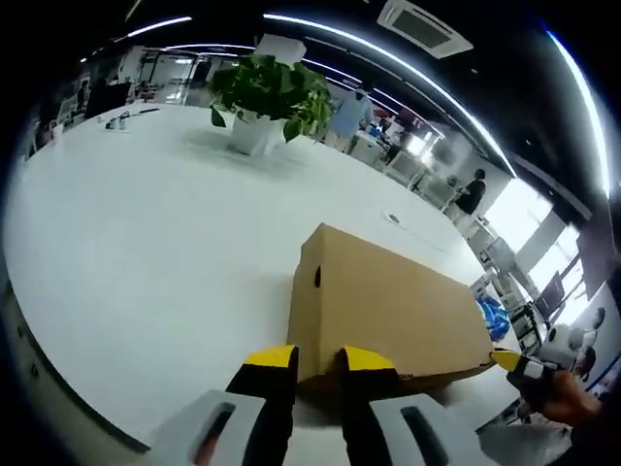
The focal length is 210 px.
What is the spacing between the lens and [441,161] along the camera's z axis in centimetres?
296.5

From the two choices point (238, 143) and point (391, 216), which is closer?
point (238, 143)

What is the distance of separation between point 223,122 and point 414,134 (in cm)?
314.4

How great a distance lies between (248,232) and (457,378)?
0.357 m

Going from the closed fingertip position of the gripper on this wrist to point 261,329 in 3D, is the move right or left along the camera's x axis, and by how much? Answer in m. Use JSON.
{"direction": "left", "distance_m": 0.060}

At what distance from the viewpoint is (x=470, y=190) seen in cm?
260.7

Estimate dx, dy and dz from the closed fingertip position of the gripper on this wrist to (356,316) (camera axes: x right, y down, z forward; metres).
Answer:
(0.028, -0.005, 0.013)

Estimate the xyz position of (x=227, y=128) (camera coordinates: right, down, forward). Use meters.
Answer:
(-0.351, -0.472, 0.615)

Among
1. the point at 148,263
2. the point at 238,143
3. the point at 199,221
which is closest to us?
the point at 148,263

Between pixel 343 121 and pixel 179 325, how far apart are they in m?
2.800

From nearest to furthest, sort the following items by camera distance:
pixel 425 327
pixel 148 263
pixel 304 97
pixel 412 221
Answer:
1. pixel 425 327
2. pixel 148 263
3. pixel 304 97
4. pixel 412 221

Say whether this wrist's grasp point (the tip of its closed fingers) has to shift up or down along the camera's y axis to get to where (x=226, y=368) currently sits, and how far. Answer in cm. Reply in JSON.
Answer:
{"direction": "down", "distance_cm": 5.8}

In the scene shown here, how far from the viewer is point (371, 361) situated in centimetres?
8.9

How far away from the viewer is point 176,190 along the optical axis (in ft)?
0.931

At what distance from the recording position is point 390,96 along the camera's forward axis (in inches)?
170.71

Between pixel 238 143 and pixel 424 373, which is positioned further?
pixel 238 143

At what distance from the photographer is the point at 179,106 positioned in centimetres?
69.2

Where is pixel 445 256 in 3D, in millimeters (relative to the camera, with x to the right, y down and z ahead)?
(433, 13, 609)

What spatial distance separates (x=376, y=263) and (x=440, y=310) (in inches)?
3.49

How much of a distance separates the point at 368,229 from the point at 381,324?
1.159 ft

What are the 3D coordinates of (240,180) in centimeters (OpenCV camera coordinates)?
(-16.8, -15.3, 38.9)

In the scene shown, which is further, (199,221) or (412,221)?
(412,221)

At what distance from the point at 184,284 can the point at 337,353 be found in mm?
182

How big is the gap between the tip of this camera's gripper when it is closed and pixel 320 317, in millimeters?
10

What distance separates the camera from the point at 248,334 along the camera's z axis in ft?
0.628

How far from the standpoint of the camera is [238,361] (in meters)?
0.166

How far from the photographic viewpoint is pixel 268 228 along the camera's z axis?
32.1 cm
